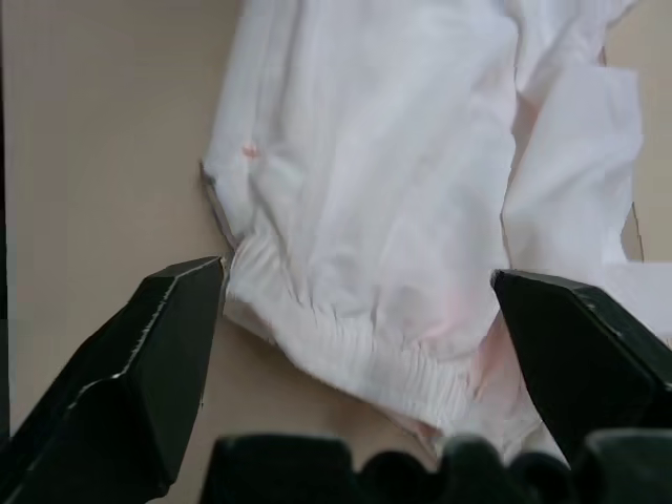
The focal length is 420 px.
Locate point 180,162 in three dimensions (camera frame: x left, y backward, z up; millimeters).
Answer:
(51, -141, 30)

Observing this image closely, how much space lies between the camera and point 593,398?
0.216ft

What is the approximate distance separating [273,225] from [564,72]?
0.624 ft

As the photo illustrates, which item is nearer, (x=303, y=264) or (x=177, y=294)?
(x=177, y=294)

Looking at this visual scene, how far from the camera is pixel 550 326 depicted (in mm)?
78

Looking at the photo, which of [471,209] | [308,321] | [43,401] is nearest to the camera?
[43,401]

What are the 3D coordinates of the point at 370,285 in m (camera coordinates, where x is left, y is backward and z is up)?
(-0.013, -0.136, -0.011)

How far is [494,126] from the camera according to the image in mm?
197

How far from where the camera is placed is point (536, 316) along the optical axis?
82mm

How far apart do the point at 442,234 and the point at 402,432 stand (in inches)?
2.89

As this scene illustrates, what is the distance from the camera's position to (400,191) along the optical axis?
0.504 ft

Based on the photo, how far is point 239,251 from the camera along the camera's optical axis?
125 millimetres

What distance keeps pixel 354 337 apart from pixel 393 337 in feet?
0.049

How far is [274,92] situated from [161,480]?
115 millimetres

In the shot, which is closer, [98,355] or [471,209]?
[98,355]

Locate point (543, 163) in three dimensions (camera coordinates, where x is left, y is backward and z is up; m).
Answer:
(-0.099, -0.192, 0.041)

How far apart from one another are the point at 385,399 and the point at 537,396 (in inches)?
2.33

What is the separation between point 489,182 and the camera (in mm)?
181

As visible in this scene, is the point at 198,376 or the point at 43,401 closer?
the point at 43,401

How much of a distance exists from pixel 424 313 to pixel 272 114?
8.4cm

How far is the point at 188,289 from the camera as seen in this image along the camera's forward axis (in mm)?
77

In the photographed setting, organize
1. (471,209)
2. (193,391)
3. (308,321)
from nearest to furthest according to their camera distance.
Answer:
(193,391), (308,321), (471,209)

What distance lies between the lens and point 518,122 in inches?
8.36
